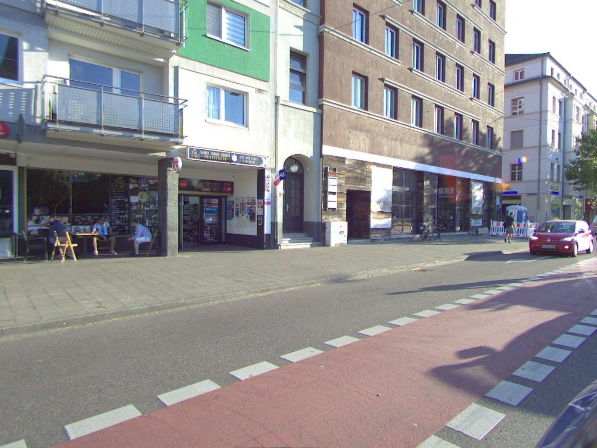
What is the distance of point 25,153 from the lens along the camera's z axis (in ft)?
36.9

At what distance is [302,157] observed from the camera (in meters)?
16.5

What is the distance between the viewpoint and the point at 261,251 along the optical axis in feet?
44.4

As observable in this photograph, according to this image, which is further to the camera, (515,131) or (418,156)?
(515,131)

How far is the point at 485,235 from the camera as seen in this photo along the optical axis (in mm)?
25406

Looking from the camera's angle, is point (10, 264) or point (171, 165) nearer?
point (10, 264)

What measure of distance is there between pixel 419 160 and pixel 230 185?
38.3 feet

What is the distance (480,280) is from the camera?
9.15 metres

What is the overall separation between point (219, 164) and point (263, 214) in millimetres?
2505

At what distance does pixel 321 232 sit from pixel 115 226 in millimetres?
8361

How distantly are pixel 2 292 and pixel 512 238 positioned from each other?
22883mm

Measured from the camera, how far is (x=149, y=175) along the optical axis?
45.2 feet

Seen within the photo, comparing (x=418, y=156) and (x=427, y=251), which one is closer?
(x=427, y=251)

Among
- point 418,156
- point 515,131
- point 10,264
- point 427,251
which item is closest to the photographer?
point 10,264

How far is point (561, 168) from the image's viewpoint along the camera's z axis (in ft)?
137

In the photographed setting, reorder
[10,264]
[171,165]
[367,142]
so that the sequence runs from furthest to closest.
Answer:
[367,142], [171,165], [10,264]

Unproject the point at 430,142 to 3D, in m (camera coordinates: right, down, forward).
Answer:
(7.91, -4.74, 22.50)

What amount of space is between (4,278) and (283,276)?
6.06 metres

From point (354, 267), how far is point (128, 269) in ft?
19.7

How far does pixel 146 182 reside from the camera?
45.1ft

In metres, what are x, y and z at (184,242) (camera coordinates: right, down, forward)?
(-5.18, 0.83, 16.58)

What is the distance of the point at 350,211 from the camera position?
19.5 m

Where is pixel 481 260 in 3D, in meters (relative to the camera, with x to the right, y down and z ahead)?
(6.44, 1.24, 13.34)
